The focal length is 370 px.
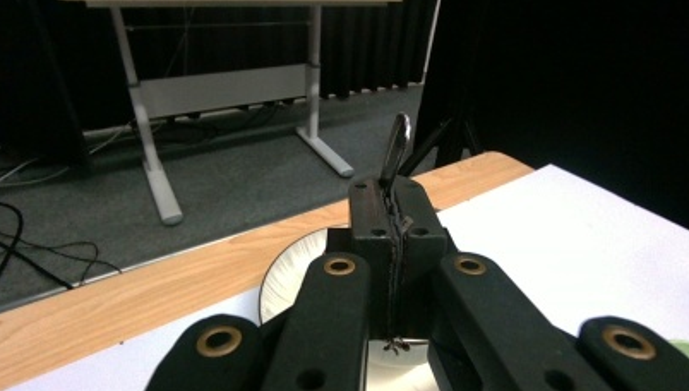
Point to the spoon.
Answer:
[396, 144]

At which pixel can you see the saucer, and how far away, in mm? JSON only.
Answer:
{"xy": [285, 287], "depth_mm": 318}

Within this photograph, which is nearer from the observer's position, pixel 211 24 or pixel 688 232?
pixel 688 232

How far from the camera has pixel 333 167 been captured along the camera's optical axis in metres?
1.675

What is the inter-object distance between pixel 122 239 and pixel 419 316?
4.653 feet

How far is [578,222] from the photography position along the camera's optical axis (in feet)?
1.485

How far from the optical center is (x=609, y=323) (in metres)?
0.059

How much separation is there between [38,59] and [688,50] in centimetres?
170.9

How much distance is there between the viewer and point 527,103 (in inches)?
45.16

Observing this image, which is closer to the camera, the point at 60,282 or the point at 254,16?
the point at 60,282

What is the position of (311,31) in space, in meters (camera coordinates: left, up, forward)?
(0.142, 0.693, 1.573)

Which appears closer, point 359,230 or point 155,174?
point 359,230

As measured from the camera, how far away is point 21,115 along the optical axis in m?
1.404

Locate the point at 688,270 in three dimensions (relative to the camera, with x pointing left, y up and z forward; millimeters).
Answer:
(-371, -81, 396)

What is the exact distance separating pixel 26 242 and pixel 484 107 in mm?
1615

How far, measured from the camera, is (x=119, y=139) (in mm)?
1810

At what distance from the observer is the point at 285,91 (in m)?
1.720

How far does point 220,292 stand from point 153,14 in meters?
1.654

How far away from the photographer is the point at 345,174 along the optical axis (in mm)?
1620
